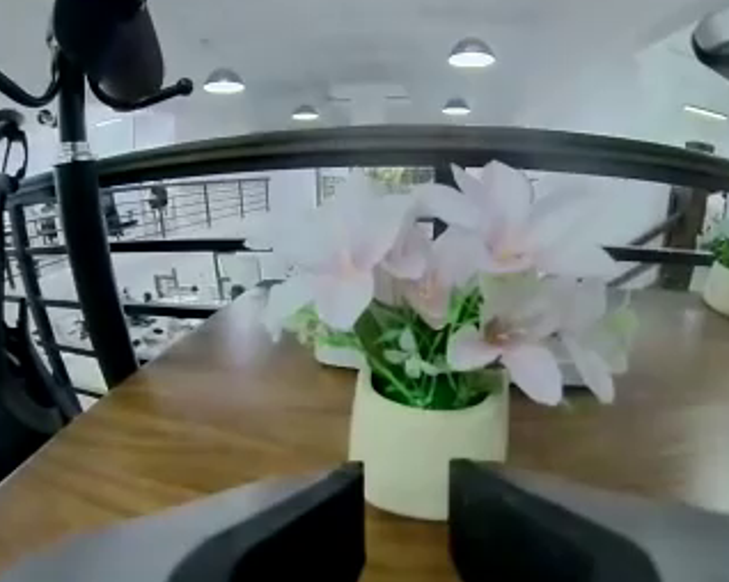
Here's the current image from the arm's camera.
In this picture, how far from the camera is the cream pot located at <427, 443>, in millimeters?
159
In this picture, how far from the camera is the spot at <675, 372>, in millimeters?
286
In this picture, how far from the camera is the spot at <455, 301>, in millimeters?
146
In this picture, how far from the camera is the spot at <583, 457>, in millimeters?
205
